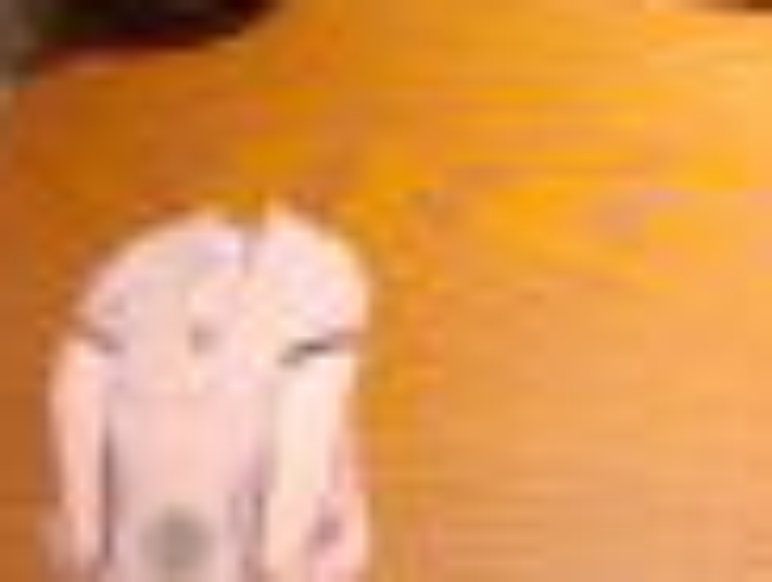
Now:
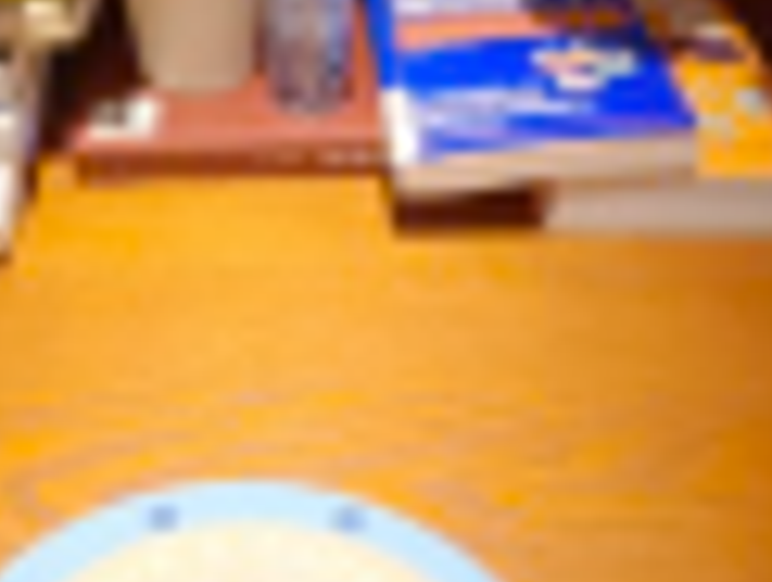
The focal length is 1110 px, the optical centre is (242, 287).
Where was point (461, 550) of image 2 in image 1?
out of view
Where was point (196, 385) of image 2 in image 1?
out of view
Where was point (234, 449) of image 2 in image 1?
out of view
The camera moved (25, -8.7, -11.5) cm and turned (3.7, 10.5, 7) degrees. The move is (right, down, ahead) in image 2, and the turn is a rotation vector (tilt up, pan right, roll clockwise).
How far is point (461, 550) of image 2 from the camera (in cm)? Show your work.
Same point in image 1: out of view, so can't triangulate
Estimated depth ≈ 39.5 cm
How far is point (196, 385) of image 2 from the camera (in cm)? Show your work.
Same point in image 1: out of view, so can't triangulate
Estimated depth ≈ 46.4 cm
